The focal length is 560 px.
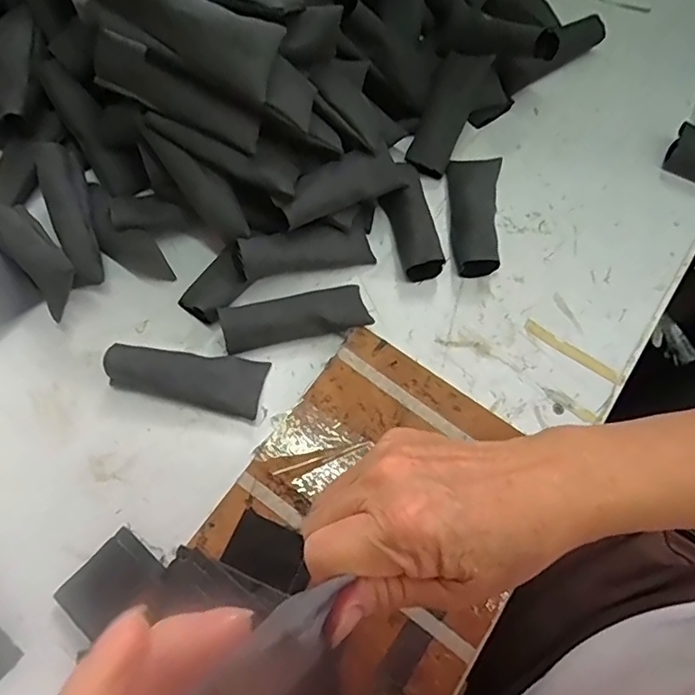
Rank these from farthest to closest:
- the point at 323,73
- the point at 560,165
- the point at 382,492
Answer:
1. the point at 560,165
2. the point at 323,73
3. the point at 382,492

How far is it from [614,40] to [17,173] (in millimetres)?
527

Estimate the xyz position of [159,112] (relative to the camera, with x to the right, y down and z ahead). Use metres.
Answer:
(-0.119, -0.149, 0.353)

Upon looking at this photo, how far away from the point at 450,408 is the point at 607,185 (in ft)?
0.79

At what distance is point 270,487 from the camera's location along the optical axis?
14.16 inches

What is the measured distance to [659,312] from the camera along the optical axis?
16.72 inches

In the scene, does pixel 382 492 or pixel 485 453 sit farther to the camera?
pixel 485 453

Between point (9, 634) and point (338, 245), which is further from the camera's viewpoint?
point (338, 245)

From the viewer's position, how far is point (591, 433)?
0.807 feet

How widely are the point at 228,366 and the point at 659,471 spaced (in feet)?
0.88

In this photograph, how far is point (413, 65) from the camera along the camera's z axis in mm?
447

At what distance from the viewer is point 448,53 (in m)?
0.48

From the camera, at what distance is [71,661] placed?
323mm

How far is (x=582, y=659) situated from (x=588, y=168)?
36.9cm

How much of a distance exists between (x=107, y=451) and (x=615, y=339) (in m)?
0.37

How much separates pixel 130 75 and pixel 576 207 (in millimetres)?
343

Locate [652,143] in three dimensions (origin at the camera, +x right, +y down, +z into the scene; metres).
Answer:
(0.264, -0.177, 0.482)

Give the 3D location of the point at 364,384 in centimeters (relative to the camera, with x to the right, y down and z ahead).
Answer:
(1.2, 2.5, 38.6)

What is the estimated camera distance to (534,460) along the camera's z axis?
22.8 centimetres

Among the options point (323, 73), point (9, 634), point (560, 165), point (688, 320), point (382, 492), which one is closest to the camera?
point (382, 492)

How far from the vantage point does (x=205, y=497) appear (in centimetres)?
36.8

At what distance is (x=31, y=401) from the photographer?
0.39 meters

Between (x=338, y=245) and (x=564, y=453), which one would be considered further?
(x=338, y=245)
